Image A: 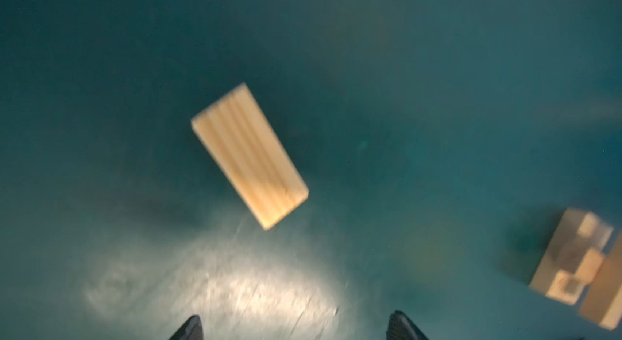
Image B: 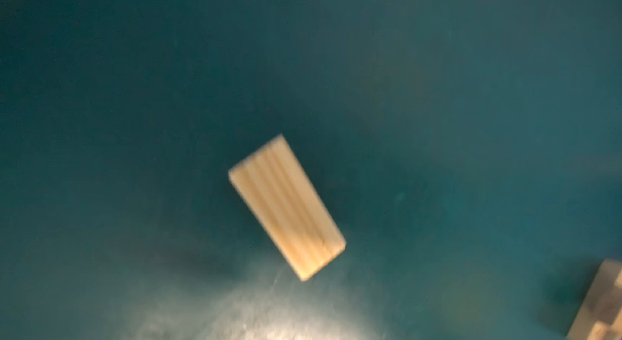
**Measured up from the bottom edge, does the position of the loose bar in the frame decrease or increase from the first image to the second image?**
decrease

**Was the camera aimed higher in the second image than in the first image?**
yes

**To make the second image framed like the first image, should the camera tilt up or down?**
down

